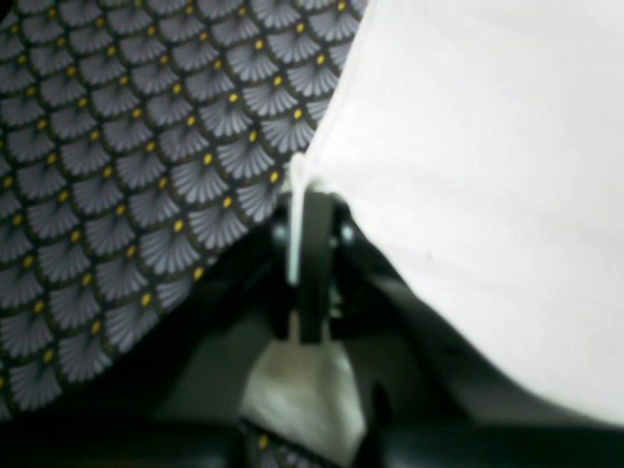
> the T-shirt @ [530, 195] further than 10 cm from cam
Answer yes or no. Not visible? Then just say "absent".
yes
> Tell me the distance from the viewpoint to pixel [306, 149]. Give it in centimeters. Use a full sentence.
The camera's distance to pixel [306, 149] comes out to 19.2 cm.
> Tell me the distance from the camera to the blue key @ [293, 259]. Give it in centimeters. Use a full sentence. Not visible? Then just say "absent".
absent
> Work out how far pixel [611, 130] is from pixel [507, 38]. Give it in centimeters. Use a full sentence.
Going straight from pixel [611, 130] to pixel [507, 38] covers 7.4 cm.
